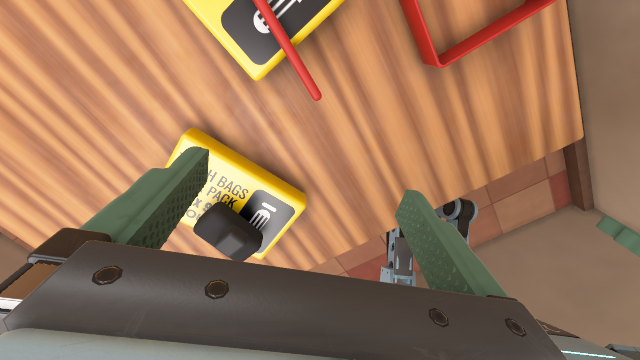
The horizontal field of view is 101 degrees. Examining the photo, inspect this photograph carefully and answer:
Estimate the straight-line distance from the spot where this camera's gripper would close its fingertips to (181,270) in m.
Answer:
0.100

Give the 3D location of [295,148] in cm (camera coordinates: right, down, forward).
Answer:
(-4.8, -6.2, 52.5)

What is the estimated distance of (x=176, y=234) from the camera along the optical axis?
2.000 feet

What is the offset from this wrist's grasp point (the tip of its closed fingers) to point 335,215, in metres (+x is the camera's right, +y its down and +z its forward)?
(0.041, 0.077, 0.451)

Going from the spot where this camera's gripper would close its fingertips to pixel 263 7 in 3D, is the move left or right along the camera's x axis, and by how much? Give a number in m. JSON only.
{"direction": "left", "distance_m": 0.070}

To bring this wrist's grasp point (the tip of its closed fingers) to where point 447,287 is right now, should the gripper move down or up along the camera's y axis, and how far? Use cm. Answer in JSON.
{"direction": "down", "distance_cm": 3.9}

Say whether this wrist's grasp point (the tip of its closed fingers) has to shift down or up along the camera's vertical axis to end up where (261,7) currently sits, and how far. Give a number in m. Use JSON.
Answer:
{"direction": "up", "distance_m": 0.234}

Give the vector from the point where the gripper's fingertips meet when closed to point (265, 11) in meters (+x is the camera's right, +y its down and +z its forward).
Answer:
(-0.068, -0.230, 0.209)

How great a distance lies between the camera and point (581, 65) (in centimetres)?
110.2

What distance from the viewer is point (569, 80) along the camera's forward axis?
48.5 centimetres

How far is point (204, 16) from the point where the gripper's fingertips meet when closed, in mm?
356

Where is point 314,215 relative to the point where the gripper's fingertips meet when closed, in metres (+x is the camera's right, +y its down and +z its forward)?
(-0.006, 0.077, 0.448)

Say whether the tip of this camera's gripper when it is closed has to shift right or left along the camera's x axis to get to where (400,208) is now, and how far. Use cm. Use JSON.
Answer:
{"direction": "right", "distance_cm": 5.3}

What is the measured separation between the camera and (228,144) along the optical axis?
1.690 feet

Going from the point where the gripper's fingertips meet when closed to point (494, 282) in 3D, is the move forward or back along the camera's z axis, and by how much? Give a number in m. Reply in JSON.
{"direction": "back", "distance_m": 0.054}

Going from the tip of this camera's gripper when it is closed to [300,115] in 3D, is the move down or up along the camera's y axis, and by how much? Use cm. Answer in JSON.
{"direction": "up", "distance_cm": 12.2}

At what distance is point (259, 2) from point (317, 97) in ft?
0.477

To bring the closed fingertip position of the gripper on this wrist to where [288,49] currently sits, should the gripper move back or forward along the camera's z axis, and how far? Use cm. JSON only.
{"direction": "forward", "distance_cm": 23.1}

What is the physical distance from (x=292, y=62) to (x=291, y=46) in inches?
0.83
